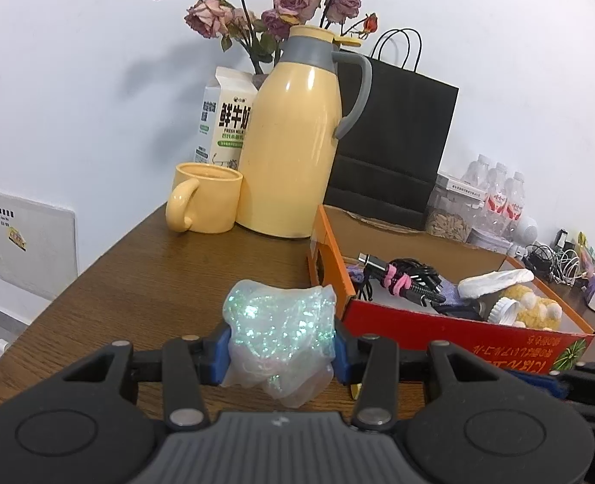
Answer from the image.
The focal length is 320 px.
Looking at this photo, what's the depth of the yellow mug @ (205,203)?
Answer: 39.7cm
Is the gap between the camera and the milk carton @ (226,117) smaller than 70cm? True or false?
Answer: True
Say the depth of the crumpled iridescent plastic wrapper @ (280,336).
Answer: 12.8cm
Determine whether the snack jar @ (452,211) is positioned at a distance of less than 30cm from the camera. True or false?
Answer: False
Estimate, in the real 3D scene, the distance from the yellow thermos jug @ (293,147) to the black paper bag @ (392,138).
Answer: 23.8cm
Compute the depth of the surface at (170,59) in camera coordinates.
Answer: 58.6cm
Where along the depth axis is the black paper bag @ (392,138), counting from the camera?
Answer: 55.8cm
